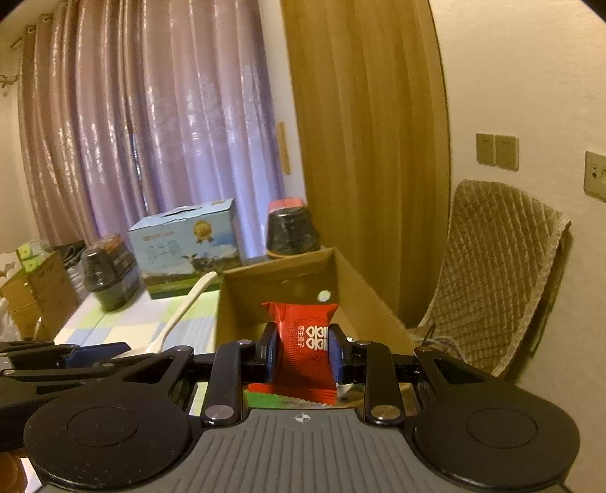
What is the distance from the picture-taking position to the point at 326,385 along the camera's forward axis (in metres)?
0.13

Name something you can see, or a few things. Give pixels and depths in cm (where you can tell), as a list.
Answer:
- spoon (182, 311)
- cardboard box (364, 296): 41.0 cm
- red candy packet (307, 353): 13.1 cm

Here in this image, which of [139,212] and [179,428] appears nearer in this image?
[179,428]

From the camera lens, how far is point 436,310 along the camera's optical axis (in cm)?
91.4

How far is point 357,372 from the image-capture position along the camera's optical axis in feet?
0.32

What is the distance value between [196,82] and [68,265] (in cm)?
128.1

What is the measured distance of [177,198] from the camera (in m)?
1.52

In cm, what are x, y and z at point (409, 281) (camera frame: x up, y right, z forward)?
(-7.1, 39.8, 99.5)

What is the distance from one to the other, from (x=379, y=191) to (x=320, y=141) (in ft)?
0.79

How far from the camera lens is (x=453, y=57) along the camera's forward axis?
0.62m

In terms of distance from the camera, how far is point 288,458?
0.144ft

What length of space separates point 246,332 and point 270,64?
4.373 feet

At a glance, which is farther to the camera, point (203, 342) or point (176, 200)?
point (176, 200)

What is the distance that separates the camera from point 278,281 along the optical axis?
522 millimetres

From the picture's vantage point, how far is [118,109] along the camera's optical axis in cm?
122.2

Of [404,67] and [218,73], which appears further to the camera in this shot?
[218,73]

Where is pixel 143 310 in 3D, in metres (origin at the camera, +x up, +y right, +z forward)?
(-0.124, -0.411, 0.648)

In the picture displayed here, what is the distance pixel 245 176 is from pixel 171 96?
0.67 metres
